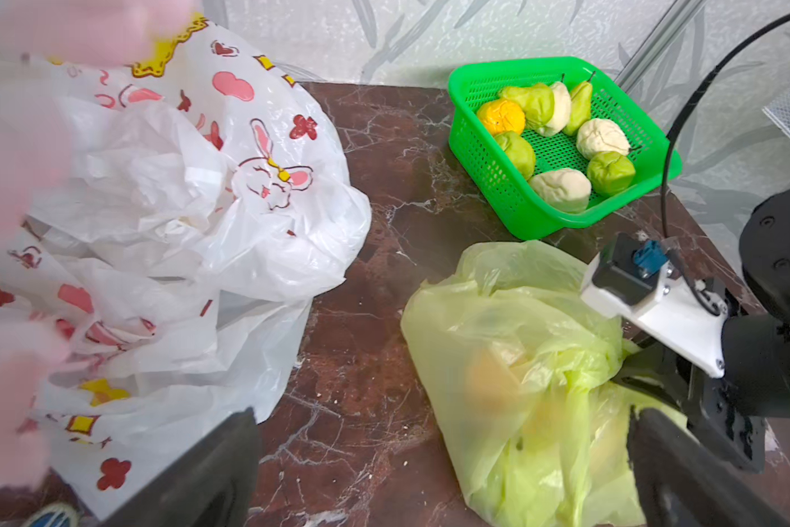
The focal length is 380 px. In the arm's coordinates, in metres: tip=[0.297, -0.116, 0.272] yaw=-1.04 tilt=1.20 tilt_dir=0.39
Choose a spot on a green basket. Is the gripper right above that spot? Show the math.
Green basket: at (530, 219)
Where the gripper would land: (320, 515)
Gap right in the image ≈ 0.190 m
Gap up in the image ≈ 0.278 m
Image right, in the arm's axes = (cos(yaw), sin(yaw)) = (cos(-1.04), sin(-1.04)) = (0.506, -0.862)
Image up, in the arm's axes = (-sin(yaw), cos(yaw)) = (0.862, 0.506)
Move = gap right × image right + gap up × image up = 0.190 × (0.506, -0.862) + 0.278 × (0.862, 0.506) = (0.336, -0.023) m
New position = tip + move = (0.297, -0.116) + (0.336, -0.023) = (0.633, -0.139) m
Length of the move = √(0.336² + (-0.023)²) = 0.337 m
Lined up (within 0.02 m)? 0.337 ≥ 0.02, so no
